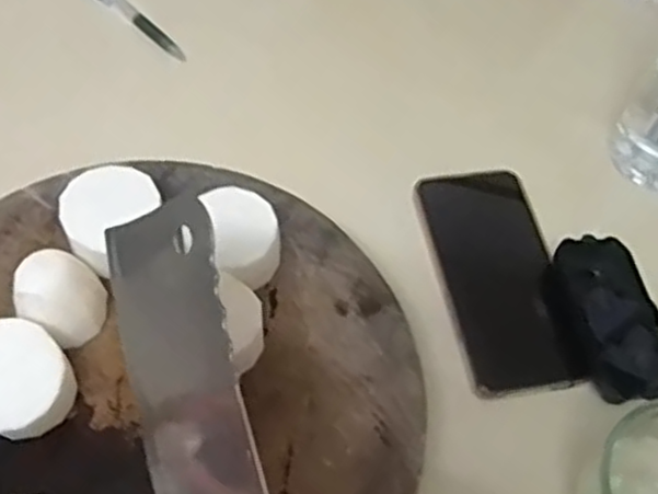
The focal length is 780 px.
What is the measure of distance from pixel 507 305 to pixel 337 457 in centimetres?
36.6

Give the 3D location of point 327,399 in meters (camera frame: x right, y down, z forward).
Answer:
(-0.001, 0.084, 0.429)

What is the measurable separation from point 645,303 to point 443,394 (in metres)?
0.14

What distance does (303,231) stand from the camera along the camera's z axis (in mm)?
485

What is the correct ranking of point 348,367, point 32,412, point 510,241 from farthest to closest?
1. point 510,241
2. point 348,367
3. point 32,412

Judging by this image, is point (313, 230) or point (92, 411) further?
point (313, 230)

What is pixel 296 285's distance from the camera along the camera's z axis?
18.22 inches

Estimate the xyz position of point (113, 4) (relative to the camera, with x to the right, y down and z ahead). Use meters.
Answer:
(-0.175, -0.196, 0.633)

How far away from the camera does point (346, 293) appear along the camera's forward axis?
465mm

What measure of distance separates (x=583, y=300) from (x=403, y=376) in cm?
14.5

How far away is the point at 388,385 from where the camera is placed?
0.43 meters

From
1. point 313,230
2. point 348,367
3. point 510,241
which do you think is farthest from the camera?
point 510,241

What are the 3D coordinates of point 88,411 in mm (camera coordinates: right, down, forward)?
(-130, 88, 416)

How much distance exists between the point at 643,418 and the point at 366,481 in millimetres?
152

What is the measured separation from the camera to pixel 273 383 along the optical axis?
0.43 metres

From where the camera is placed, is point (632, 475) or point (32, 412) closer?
point (32, 412)

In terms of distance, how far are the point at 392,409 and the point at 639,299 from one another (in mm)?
190

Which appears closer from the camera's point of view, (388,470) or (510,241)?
(388,470)

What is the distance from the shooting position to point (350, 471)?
1.339ft

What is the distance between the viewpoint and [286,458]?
0.41 metres

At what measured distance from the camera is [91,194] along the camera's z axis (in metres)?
0.45

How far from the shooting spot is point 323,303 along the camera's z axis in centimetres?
45.8

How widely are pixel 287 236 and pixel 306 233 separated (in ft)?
0.04
